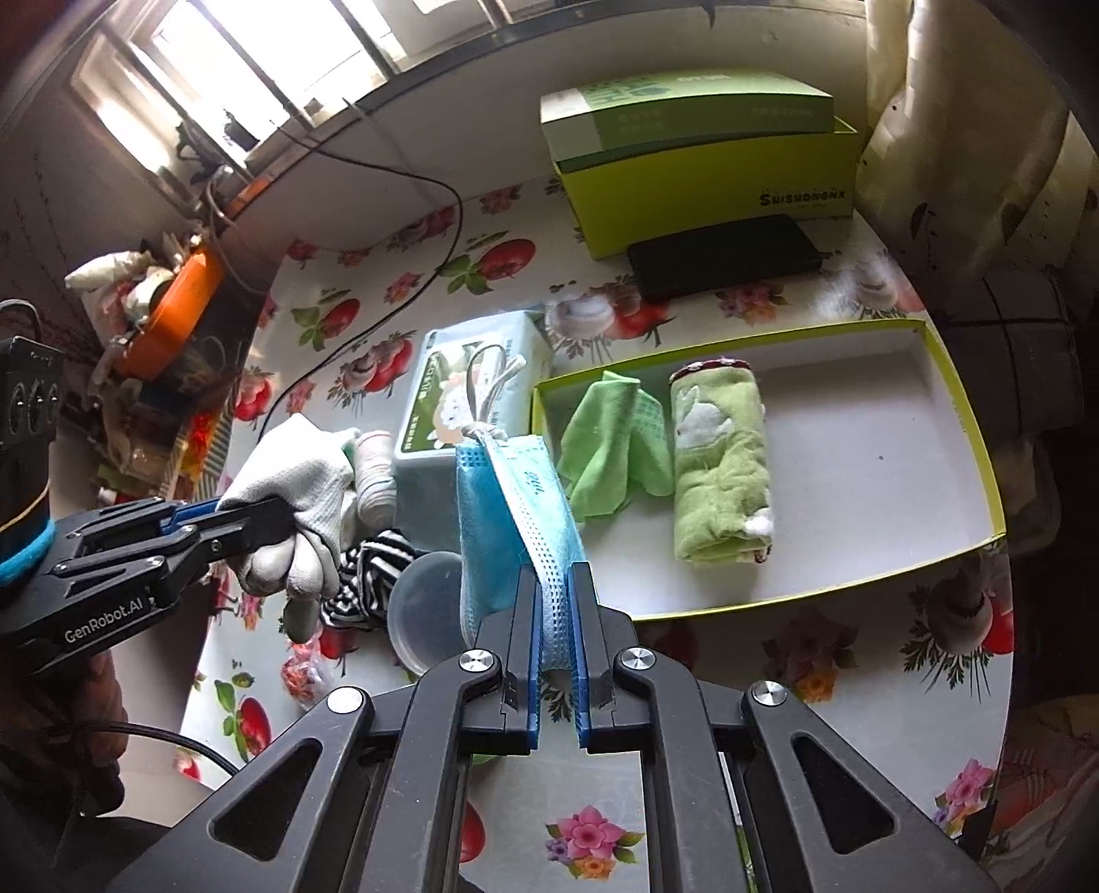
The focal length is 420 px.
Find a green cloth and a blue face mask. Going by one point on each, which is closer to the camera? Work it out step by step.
Green cloth: pixel (616, 435), depth ≈ 22.9 cm
Blue face mask: pixel (513, 507), depth ≈ 12.4 cm
Depths: 12.4 < 22.9
Closer: blue face mask
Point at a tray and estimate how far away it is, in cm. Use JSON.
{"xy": [883, 485], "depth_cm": 19.4}
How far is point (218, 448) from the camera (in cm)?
48.5
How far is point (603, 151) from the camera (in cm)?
25.5
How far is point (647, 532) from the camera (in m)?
0.241
